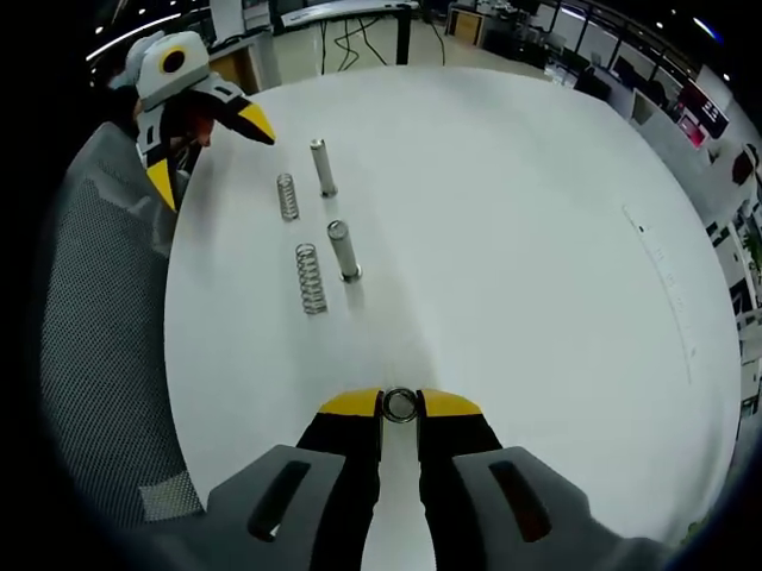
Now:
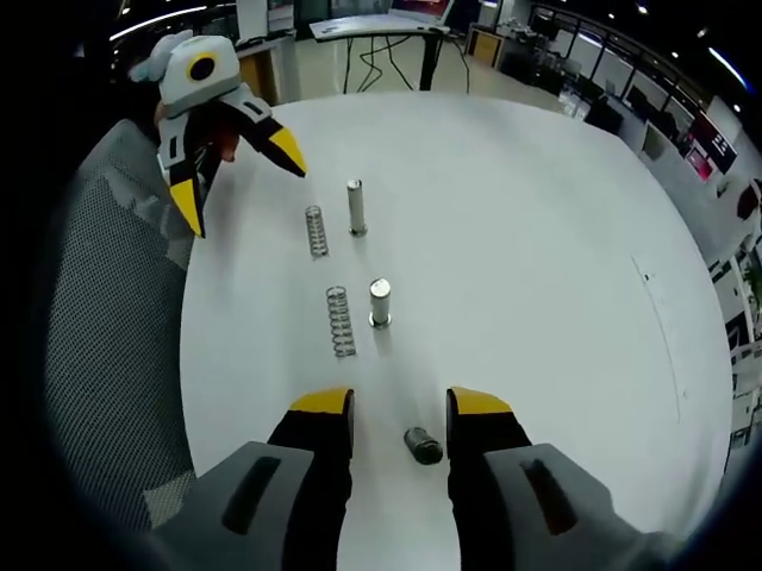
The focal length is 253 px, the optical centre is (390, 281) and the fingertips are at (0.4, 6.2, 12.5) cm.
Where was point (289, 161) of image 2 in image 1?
[258, 131]
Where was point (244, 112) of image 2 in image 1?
[215, 95]
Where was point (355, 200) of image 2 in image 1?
[321, 160]
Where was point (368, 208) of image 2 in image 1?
[339, 172]
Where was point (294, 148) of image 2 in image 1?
[263, 119]
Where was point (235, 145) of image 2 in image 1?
[210, 130]
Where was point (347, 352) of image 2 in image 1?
[317, 308]
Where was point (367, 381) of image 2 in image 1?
[338, 338]
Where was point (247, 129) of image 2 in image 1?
[218, 110]
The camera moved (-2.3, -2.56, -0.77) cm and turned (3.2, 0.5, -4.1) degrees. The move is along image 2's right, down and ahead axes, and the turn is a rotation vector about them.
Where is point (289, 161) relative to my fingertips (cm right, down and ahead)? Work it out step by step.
Match in image 1: (258, 131)
Lens distortion: too large to triangulate
Depth ~ 17.6 cm
Right of the camera ~ -8.1 cm
Down from the camera ~ -9.7 cm
Offset = (right, down, depth) - fingertips = (-8.1, -9.7, 17.6) - (0.4, 6.2, 12.5) = (-8.5, -15.9, 5.1) cm
Between the fingers? no
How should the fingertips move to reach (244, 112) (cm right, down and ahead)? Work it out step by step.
Match in image 1: (215, 95)
Lens distortion: too large to triangulate
Depth ~ 15.5 cm
Right of the camera ~ -12.6 cm
Down from the camera ~ -14.7 cm
Offset = (right, down, depth) - fingertips = (-12.6, -14.7, 15.5) - (0.4, 6.2, 12.5) = (-13.0, -20.9, 3.0) cm
Between the fingers? no
